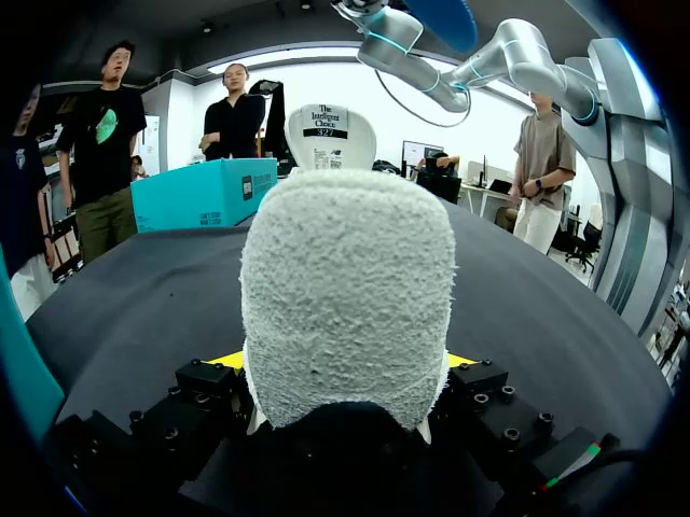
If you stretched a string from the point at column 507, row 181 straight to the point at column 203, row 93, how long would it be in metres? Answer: 5.0 m
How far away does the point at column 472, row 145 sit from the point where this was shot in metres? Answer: 2.7 m
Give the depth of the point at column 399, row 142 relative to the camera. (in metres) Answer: 2.8 m
